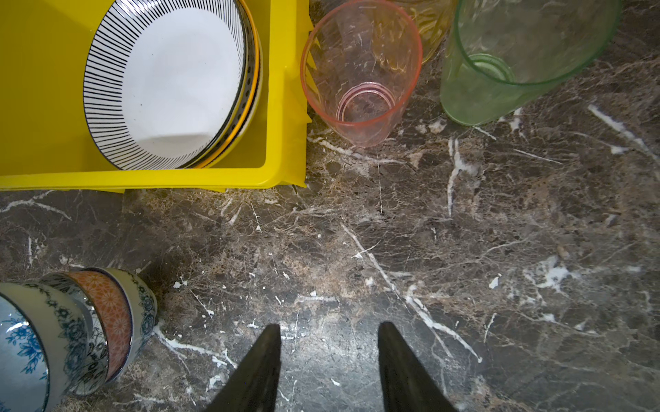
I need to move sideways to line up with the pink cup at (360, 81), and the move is 4 cm to the right.
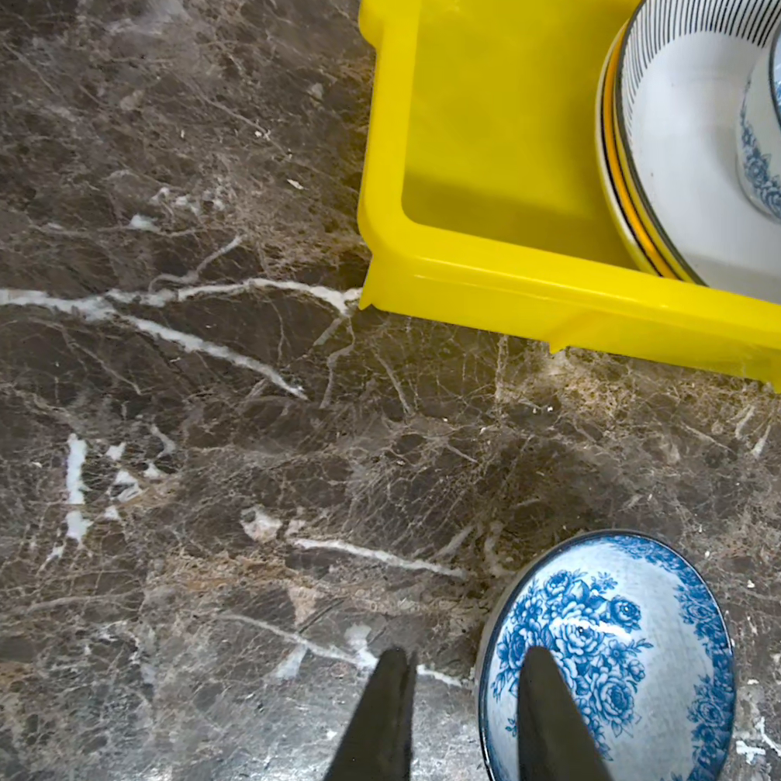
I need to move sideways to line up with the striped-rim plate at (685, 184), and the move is 12 cm to the right.
